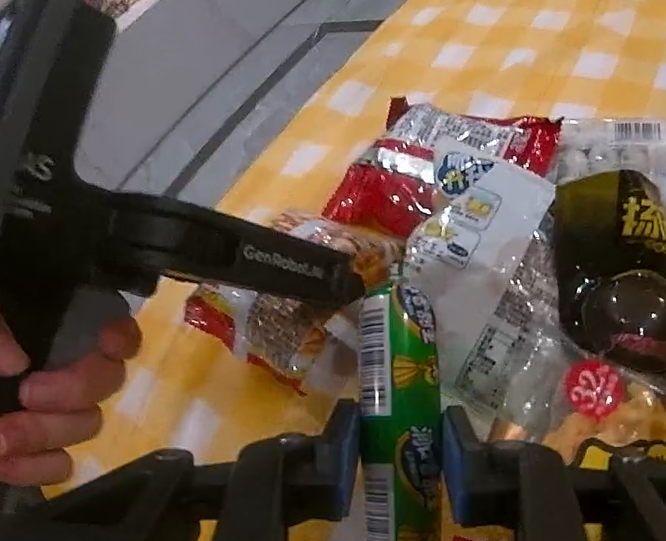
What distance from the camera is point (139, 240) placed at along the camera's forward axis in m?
0.151

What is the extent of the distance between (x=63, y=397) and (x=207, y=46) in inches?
56.29

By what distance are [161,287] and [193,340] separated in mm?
58

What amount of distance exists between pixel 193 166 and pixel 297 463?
121.2 cm

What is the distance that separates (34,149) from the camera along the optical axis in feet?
0.431

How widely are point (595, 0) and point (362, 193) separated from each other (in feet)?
0.868

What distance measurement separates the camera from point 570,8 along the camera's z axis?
0.377 m

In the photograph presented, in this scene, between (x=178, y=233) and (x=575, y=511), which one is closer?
(x=575, y=511)

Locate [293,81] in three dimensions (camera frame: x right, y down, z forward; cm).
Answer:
(-10.3, -45.2, 129.4)

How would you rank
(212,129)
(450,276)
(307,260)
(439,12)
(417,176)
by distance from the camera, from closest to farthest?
(307,260)
(450,276)
(417,176)
(439,12)
(212,129)

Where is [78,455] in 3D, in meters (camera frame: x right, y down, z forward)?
(-0.155, 0.108, 0.298)

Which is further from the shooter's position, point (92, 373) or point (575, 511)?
point (92, 373)

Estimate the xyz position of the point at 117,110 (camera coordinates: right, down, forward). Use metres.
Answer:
(-0.533, -0.387, 1.260)

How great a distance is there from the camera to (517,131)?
0.255 m

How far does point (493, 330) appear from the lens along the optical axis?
0.207 meters

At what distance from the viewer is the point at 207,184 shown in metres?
1.158

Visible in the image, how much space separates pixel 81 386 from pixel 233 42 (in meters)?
1.484

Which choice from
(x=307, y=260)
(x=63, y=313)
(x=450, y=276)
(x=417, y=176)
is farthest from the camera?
(x=417, y=176)

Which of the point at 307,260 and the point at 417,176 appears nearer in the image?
the point at 307,260

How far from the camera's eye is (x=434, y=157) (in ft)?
0.830

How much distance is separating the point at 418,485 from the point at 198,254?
8.6 centimetres

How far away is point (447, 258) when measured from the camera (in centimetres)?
21.4

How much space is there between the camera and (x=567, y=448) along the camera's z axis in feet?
0.527
